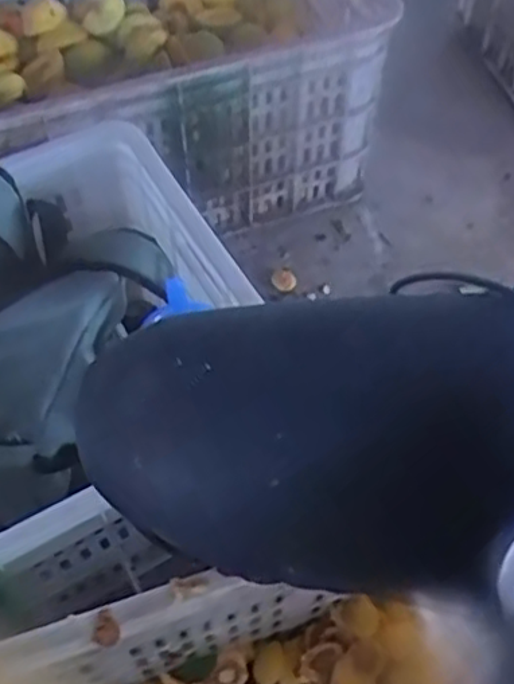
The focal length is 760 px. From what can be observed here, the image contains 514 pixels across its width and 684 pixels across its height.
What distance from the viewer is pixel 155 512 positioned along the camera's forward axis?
0.362 meters

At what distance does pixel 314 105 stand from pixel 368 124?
0.314 feet

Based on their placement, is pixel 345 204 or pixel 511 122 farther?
pixel 511 122

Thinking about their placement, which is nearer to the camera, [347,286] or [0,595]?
[0,595]

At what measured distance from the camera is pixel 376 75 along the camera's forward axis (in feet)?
2.962

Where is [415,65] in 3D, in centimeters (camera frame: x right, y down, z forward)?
(27.1, -47.6, 131.0)

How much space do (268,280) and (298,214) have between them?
0.120m

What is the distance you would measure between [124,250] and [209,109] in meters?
0.198

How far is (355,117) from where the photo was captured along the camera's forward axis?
0.929 meters

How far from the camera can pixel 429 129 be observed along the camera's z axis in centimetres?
117.9

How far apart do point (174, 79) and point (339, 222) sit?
0.338 m

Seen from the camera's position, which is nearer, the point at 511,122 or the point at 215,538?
the point at 215,538

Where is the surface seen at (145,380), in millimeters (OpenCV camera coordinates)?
(-51, 18, 351)

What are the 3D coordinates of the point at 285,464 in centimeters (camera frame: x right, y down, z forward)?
(1.3, 5.6, 35.1)

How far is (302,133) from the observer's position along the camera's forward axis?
92.1 cm

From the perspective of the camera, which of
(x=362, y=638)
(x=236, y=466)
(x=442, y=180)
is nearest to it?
(x=236, y=466)

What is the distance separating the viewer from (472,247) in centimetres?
100.8

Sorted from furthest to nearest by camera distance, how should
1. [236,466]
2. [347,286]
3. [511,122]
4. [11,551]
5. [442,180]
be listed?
1. [511,122]
2. [442,180]
3. [347,286]
4. [11,551]
5. [236,466]

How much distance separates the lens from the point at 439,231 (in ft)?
3.354

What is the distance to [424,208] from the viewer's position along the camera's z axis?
1045mm

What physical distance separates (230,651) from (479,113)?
3.010 ft

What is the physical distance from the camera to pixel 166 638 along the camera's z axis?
21.08 inches

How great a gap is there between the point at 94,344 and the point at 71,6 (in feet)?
1.750
